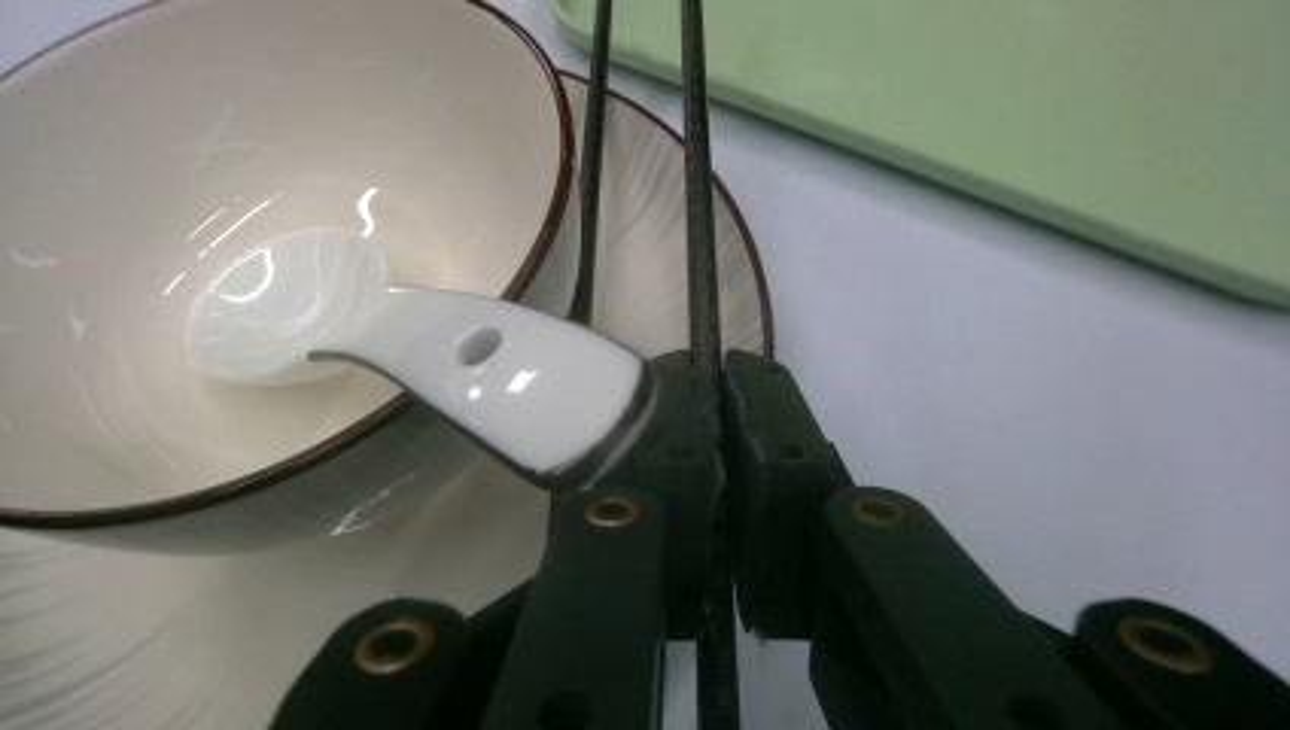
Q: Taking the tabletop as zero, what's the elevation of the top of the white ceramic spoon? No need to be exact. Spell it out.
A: Nine centimetres
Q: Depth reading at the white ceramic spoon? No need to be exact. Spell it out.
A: Seven centimetres
